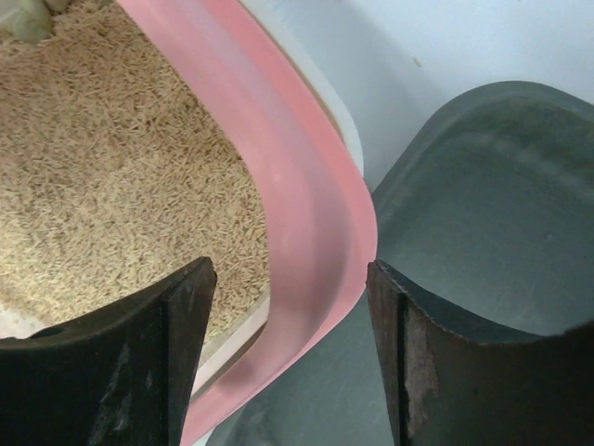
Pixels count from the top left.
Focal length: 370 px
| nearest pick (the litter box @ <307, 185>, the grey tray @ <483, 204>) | litter box |
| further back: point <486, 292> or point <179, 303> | point <486, 292> |
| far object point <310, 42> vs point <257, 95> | point <310, 42> |
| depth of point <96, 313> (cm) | 8.6 |
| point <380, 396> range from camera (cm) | 28.3 |
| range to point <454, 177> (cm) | 26.6 |
